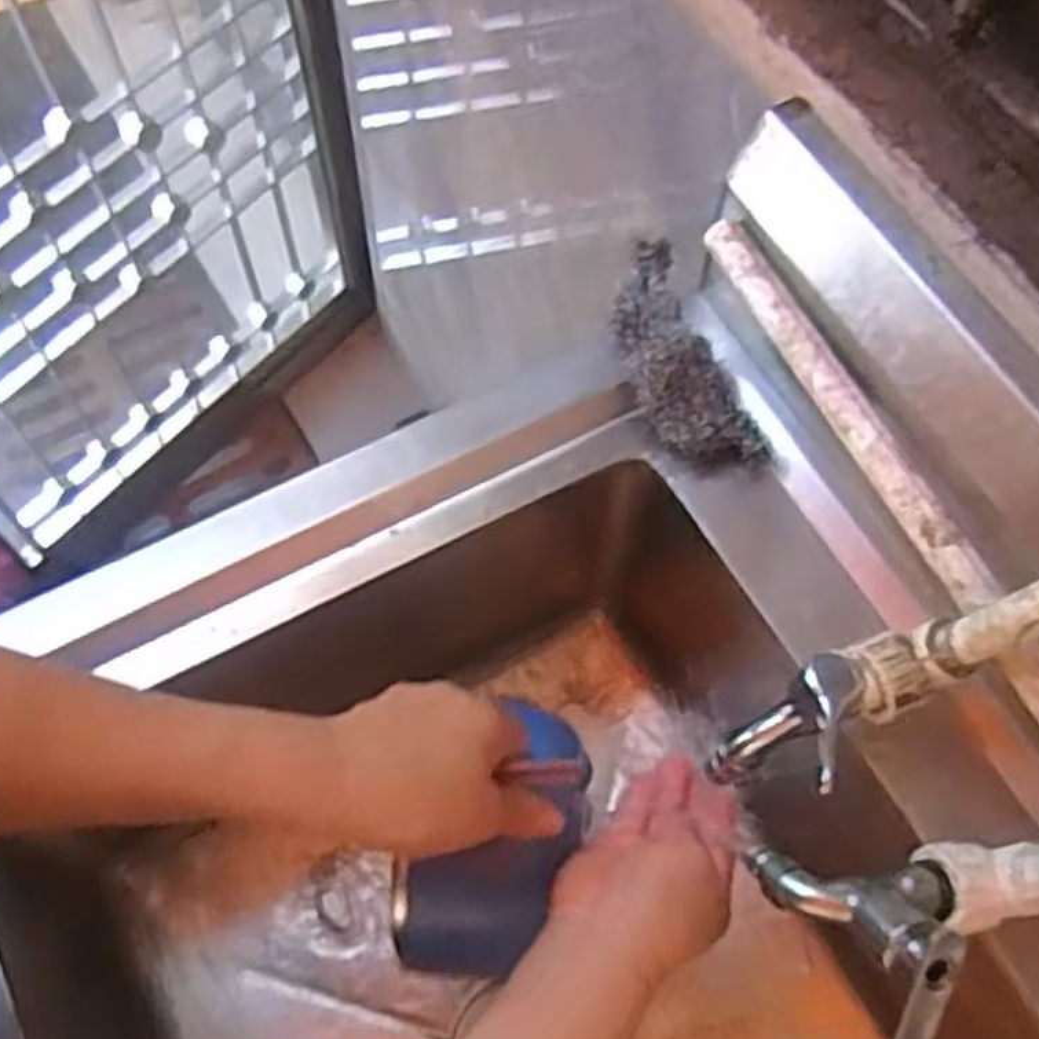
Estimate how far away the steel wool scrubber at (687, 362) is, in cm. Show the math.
Endpoints: (638, 239), (749, 468)
Physical size ~ 14.3 cm
Size in the image = sqrt((749 - 638)**2 + (468 - 239)**2) = 254 px
Focal length ~ 1070 px
Depth = focal length * physical size / size in the image = 1070 * 14.3 / 254 = 60.2 cm
